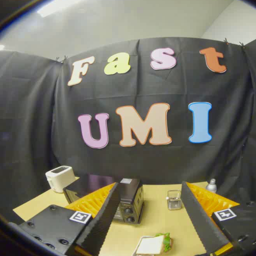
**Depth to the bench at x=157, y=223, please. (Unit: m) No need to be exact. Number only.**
0.44

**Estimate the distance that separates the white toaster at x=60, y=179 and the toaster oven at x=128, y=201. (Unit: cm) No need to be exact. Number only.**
60

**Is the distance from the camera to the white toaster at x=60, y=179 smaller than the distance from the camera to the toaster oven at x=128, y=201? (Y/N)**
N.

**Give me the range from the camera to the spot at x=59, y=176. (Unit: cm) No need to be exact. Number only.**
75

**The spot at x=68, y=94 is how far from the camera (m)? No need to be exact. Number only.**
1.08

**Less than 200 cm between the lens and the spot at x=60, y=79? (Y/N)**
Y.

